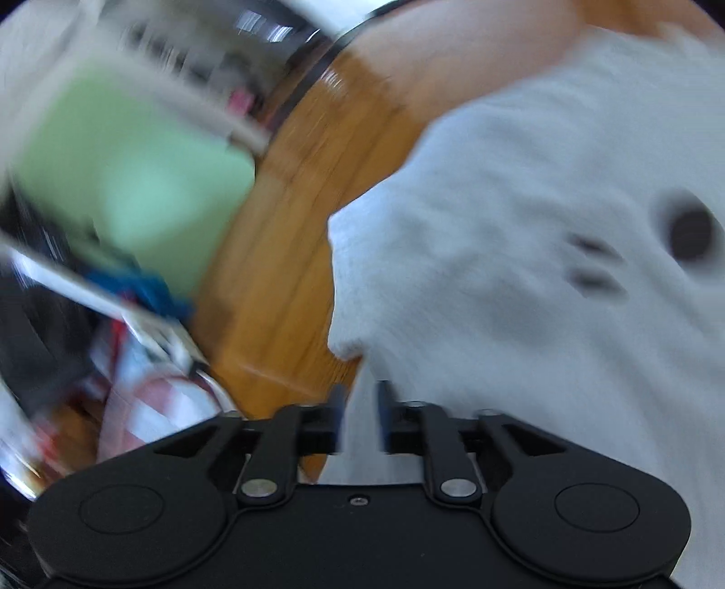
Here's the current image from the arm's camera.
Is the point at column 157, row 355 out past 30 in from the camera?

Nope

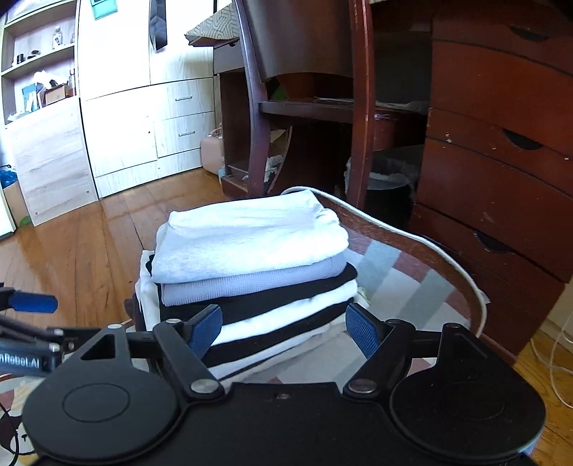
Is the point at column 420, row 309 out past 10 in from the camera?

Yep

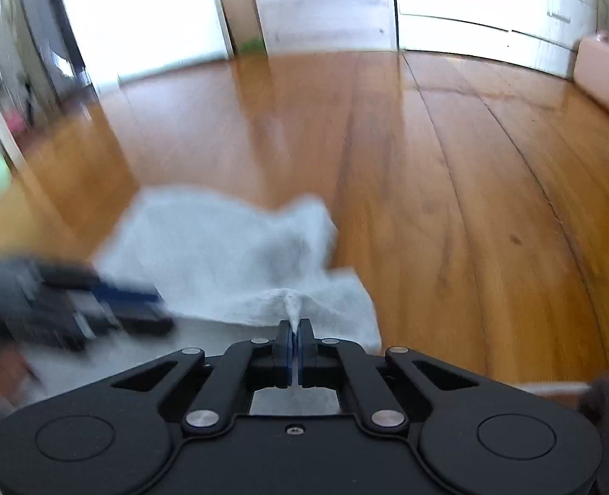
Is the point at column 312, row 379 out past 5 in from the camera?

Nope

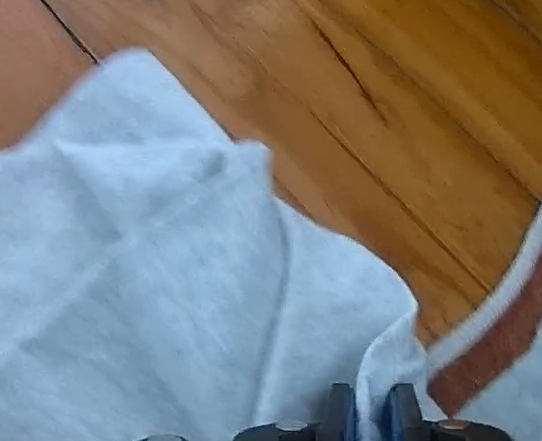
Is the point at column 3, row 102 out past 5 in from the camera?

Yep

